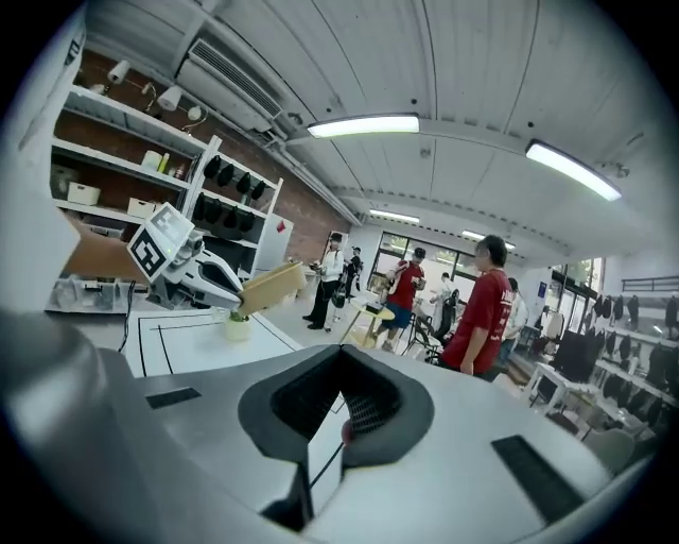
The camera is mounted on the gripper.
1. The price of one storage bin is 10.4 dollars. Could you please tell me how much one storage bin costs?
10.4 dollars
2. Please tell me the depth of the surface at column 307, row 260 as seen from the camera. Use meters.
4.25 m
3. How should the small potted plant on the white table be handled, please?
Please hold it gently by its pot and keep it upright so that the plant isn't crushed or spilled.
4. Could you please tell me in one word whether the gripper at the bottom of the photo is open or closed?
Open
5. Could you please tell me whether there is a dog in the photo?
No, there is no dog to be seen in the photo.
